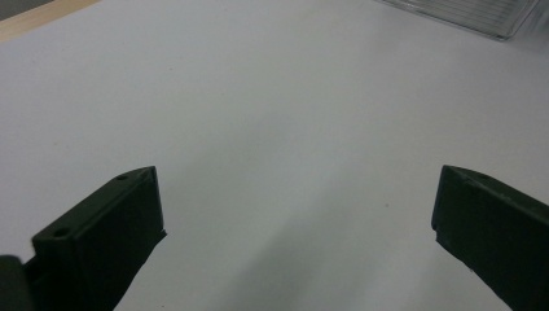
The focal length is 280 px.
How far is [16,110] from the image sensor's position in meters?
0.21

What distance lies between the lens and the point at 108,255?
2.56 inches

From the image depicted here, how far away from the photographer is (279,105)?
214 mm

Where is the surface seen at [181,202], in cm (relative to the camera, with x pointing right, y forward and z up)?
(-5.6, 16.8, -2.8)

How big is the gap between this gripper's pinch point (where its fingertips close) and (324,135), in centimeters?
9.1

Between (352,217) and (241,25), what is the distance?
216mm

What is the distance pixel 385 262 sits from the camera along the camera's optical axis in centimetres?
14.8

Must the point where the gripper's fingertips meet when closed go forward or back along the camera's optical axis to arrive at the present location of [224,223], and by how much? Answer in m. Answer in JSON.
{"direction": "forward", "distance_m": 0.047}

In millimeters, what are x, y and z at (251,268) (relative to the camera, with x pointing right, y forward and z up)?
(-12, 147, -59)

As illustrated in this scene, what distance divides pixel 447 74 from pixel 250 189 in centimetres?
19.3

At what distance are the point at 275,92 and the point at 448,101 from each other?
135 millimetres

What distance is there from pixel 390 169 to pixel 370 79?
0.285ft

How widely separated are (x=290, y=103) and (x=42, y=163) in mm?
175

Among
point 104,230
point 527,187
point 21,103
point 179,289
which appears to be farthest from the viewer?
point 21,103

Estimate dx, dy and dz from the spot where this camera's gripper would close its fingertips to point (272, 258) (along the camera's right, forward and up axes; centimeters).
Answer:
(-1.1, 3.6, -4.7)

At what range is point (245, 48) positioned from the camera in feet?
0.84

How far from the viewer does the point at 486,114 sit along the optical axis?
0.21 m

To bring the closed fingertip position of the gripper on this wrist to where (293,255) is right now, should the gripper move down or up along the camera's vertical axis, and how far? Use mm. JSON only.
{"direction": "down", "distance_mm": 46}

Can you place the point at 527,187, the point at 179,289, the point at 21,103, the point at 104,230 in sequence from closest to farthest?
the point at 104,230
the point at 179,289
the point at 527,187
the point at 21,103

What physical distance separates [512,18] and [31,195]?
41.8 cm

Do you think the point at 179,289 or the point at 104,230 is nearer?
the point at 104,230

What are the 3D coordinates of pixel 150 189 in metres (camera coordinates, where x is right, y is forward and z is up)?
(-0.036, 0.082, -0.010)

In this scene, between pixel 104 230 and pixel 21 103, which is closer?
pixel 104 230

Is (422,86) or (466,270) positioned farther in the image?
(422,86)

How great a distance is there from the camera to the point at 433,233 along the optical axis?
0.16 metres

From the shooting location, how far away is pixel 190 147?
192 millimetres

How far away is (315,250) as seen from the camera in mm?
152
